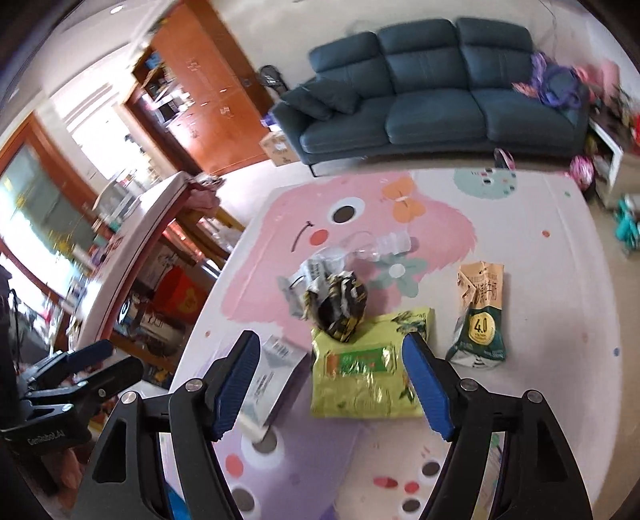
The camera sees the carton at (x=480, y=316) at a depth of 22 cm.
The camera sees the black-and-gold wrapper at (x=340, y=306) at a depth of 27 cm.
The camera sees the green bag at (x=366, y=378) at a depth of 24 cm.
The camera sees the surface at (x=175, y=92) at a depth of 225 cm.
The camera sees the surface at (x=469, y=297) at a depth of 24 cm.
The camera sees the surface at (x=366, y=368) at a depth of 25 cm.
